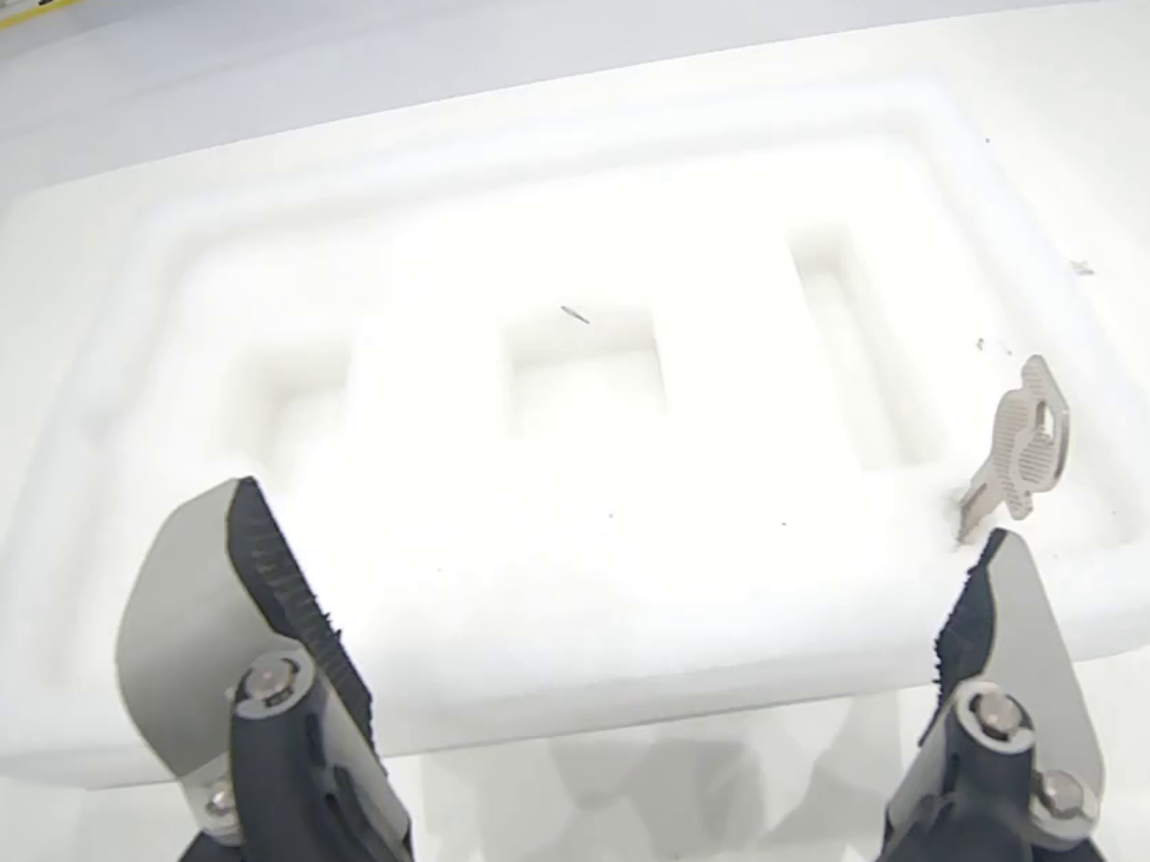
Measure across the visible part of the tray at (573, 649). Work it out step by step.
Real size ≈ 30.3 cm
Edge pixels: (27, 480), (1106, 334)
Size in the image = √((1106 − 27)² + (480 − 334)²) = 1089 px
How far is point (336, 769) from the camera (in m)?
0.080
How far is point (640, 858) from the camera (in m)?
0.162
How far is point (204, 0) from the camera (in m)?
0.457
